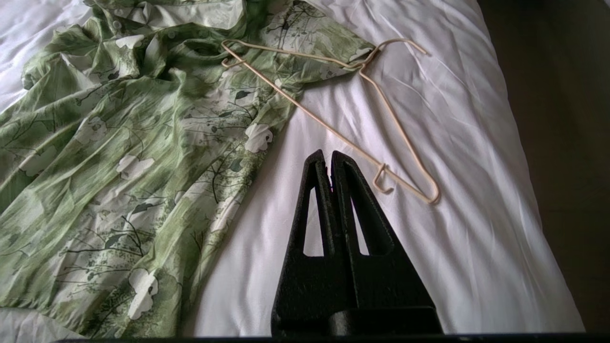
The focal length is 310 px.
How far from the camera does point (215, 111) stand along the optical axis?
43.1 centimetres

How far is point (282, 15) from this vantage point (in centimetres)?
51.0

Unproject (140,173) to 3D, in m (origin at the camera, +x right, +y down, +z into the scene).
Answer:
(-0.211, 0.001, 0.390)

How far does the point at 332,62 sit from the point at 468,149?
23.0 cm

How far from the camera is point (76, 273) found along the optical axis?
1.060 ft

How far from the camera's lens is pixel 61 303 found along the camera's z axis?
30.5cm

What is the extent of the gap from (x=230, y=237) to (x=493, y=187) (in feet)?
0.96

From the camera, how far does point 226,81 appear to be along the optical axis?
0.47 m

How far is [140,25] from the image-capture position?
1.658 feet

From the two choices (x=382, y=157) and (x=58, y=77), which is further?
(x=58, y=77)

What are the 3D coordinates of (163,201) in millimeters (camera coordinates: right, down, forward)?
(-171, 35, 368)

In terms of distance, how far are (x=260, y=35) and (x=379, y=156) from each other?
11.39 inches

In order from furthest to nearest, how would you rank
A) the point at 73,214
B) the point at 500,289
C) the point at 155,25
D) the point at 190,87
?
1. the point at 155,25
2. the point at 190,87
3. the point at 73,214
4. the point at 500,289

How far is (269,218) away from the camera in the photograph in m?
0.34

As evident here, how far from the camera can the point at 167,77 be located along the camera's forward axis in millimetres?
479

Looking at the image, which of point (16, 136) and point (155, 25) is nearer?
point (16, 136)

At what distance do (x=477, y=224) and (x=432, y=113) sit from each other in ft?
0.54
